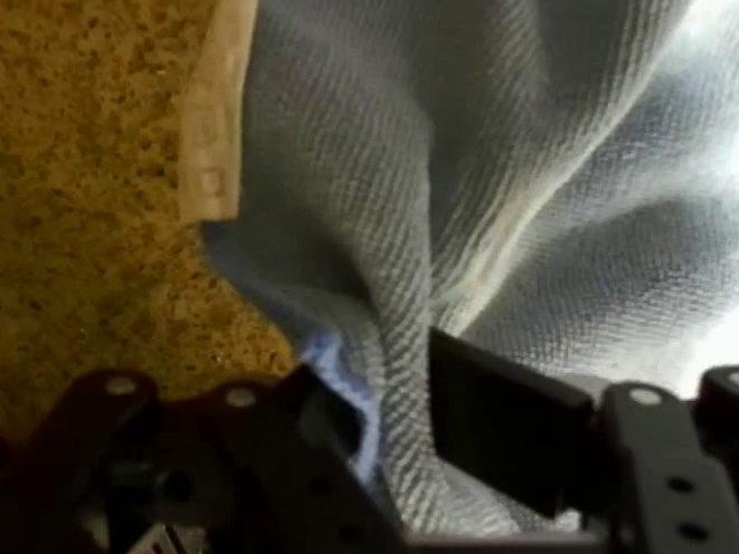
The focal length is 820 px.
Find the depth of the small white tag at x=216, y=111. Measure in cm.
Around 16 cm.
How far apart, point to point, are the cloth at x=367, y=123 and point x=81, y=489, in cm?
That's roughly 9 cm.
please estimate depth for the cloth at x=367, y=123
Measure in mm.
Roughly 154 mm.
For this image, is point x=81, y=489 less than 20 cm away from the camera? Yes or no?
Yes
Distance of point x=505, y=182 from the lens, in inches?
Maybe 7 in.
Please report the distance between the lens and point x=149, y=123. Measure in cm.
It's roughly 24 cm from the lens.
